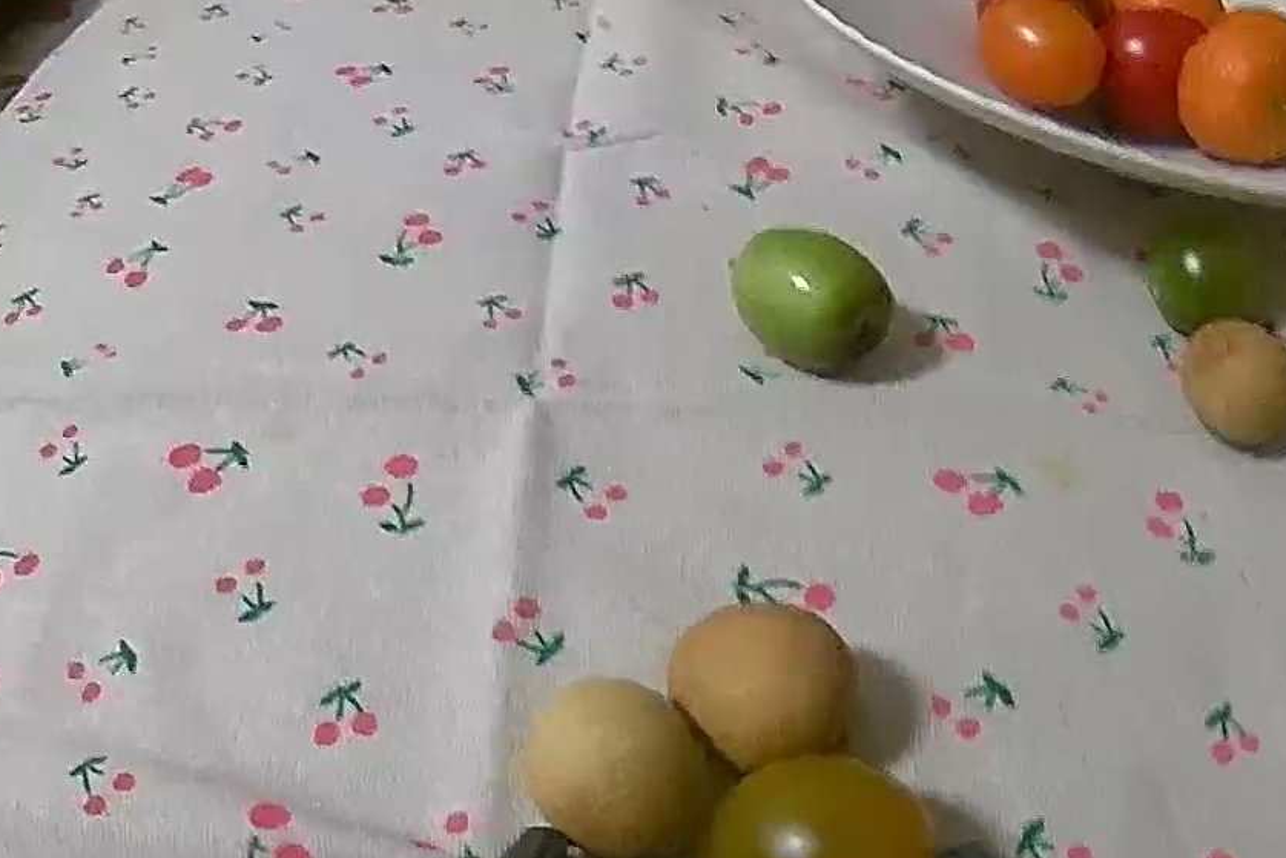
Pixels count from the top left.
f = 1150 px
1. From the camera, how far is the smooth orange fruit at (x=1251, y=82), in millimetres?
243 mm or so.
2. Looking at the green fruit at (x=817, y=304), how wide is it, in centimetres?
I'd estimate 2.7 cm.
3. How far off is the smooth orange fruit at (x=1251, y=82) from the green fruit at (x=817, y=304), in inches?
5.3 in or so.
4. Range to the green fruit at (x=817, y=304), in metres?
About 0.217 m from the camera.
